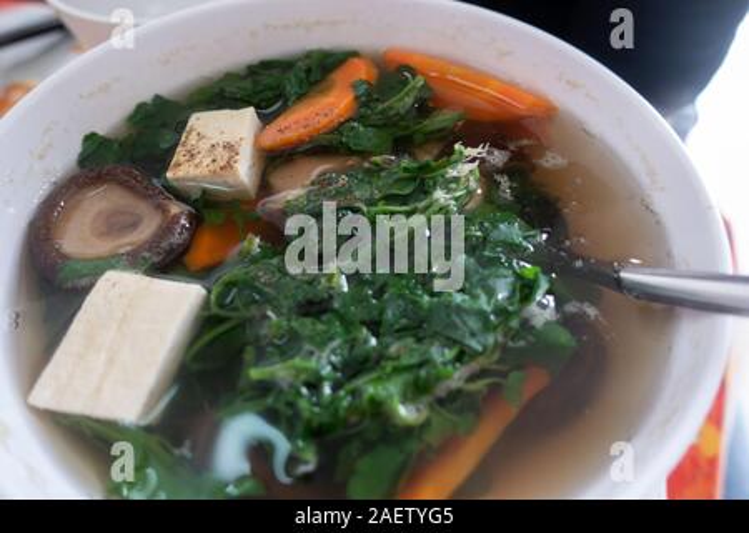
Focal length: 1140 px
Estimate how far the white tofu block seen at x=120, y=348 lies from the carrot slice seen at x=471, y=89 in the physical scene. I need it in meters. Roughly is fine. It's about 0.13 meters.
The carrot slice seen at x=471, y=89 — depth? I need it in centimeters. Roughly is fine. Maybe 32 centimeters.
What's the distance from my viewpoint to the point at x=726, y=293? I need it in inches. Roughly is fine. Approximately 10 inches.
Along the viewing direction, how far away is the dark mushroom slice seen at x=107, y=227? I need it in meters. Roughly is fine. 0.30 meters or so.
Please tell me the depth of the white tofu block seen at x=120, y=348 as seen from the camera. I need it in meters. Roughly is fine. The camera is 0.27 meters from the white tofu block seen at x=120, y=348.
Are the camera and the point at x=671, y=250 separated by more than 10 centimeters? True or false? True.
